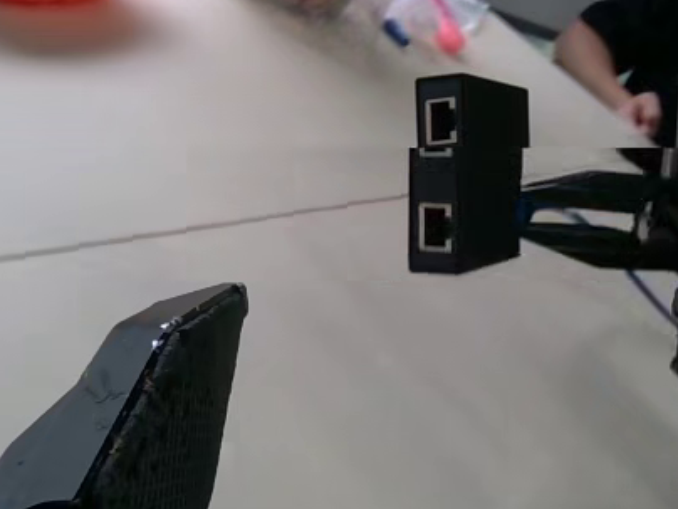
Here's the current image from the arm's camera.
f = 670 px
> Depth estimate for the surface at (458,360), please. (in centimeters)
29.0 cm.
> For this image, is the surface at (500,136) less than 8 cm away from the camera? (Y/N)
N.
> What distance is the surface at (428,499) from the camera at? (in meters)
0.226 m.
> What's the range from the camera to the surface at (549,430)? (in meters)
0.280 m.
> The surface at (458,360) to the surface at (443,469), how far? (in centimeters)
6.2 cm.
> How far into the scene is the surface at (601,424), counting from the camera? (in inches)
11.7 in.
